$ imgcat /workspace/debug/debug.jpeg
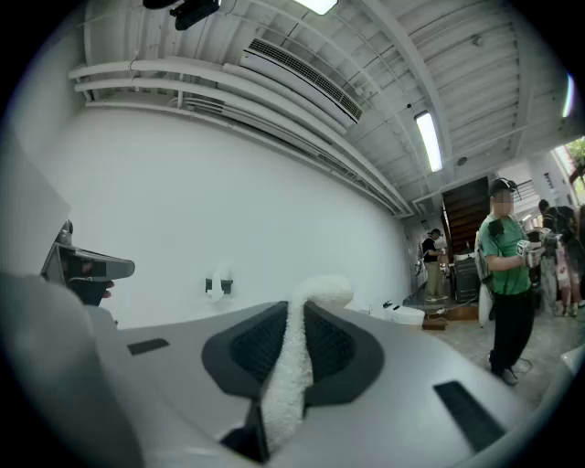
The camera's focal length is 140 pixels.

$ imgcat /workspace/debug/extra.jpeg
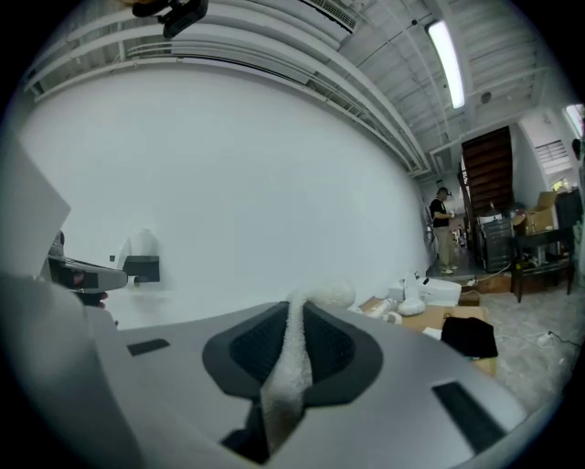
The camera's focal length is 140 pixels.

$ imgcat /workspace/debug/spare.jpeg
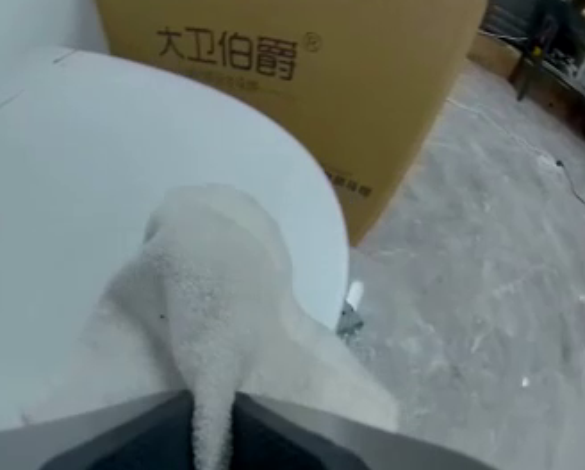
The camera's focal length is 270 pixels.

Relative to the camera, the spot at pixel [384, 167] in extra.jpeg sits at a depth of 157 centimetres.
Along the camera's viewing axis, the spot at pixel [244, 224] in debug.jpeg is 104 centimetres out.
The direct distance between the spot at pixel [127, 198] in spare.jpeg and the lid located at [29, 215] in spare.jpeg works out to 9 centimetres.
